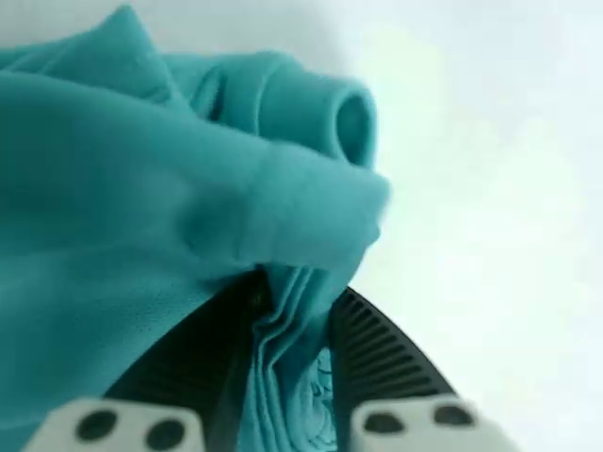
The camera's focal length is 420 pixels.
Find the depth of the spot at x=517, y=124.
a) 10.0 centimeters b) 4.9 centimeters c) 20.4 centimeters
a)
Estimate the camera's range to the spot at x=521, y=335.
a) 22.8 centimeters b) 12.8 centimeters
b)
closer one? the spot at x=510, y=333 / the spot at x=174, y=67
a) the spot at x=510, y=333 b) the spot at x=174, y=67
b)
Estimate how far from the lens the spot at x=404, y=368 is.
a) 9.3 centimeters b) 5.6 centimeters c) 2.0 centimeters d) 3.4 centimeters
a)
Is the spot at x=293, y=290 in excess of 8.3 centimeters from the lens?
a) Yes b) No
a)
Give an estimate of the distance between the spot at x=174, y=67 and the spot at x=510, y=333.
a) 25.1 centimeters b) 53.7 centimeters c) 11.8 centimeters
c)
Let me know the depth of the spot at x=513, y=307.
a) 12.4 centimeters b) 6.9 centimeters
a)
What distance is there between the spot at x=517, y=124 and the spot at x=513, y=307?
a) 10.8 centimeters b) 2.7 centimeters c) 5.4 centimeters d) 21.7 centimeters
c)
